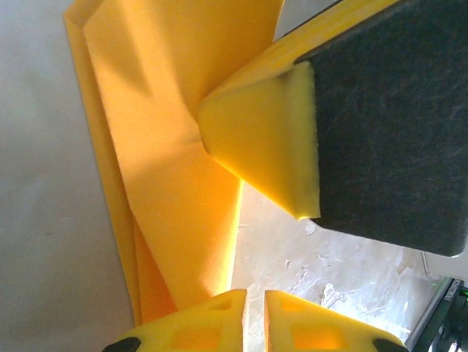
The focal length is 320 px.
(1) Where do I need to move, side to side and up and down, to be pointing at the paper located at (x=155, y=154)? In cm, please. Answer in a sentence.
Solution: To aim the arm at the paper located at (x=155, y=154), jog it 2.7 centimeters left and 4.3 centimeters up.
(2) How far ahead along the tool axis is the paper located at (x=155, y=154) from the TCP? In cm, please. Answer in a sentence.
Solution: The fingertips would draw even with the paper located at (x=155, y=154) after a forward move of 1.1 centimeters.
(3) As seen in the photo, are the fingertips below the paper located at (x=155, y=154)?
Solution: Yes.
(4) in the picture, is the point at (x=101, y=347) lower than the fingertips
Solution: Yes.
